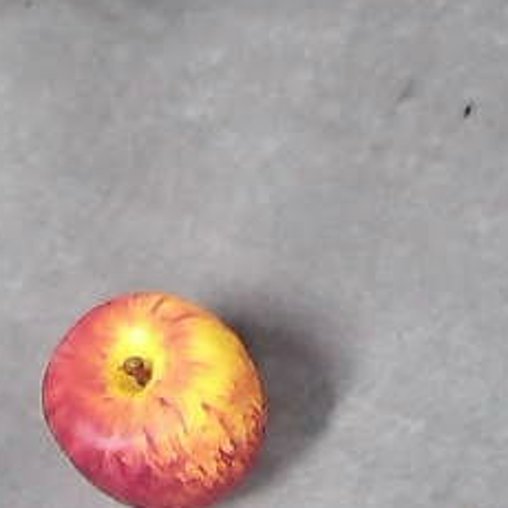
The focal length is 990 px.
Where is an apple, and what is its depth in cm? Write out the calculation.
Location: (153, 394)
Endpoints: (77, 322), (238, 483)
Size in the image = √((238 − 77)² + (483 − 322)²) = 228 px
Real size ≈ 7.6 cm
Distance from the camera = focal length × real size ÷ size in the image = 990 × 7.6 ÷ 228 = 33.0 cm
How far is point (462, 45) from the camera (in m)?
0.388
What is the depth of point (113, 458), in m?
0.312
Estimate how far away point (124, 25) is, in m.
0.454
